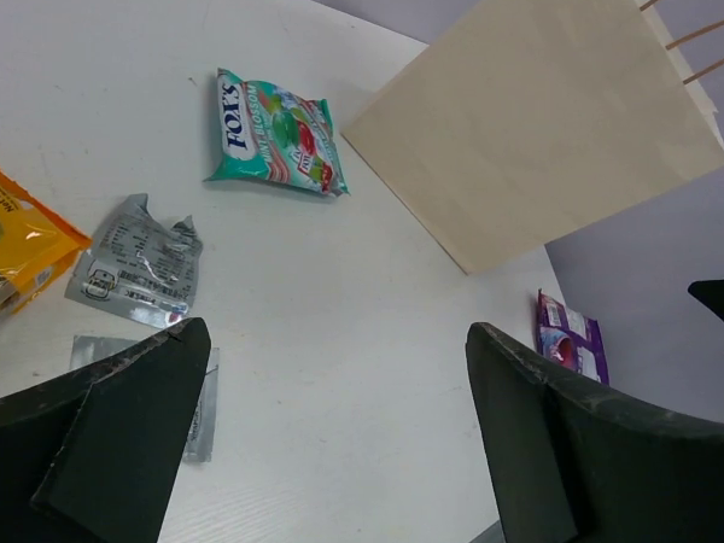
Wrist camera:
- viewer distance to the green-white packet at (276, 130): 0.486m
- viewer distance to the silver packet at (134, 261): 0.373m
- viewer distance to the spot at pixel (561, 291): 0.824m
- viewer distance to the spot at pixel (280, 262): 0.471m
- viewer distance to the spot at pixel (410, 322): 0.560m
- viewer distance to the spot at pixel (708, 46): 0.697m
